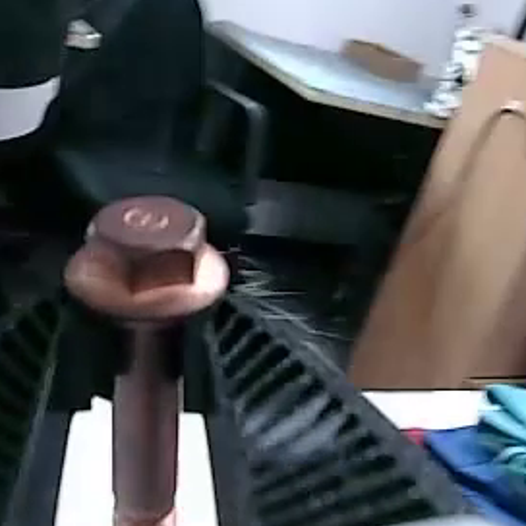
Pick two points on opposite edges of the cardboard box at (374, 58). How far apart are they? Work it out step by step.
Real span ≈ 21.7 cm
Endpoints: (345, 47), (419, 76)
Span in the image = sqrt((419 - 345)^2 + (76 - 47)^2) = 79 px
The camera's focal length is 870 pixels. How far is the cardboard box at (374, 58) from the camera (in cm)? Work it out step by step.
Depth = focal length * real span / span in the image = 870 * 21.7 / 79 = 239.0 cm
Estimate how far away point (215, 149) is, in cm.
213.7
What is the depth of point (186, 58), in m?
2.034
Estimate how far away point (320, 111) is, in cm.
244.2
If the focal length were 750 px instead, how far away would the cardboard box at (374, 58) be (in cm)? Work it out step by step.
Depth = focal length * real span / span in the image = 750 * 21.7 / 79 = 206.0 cm
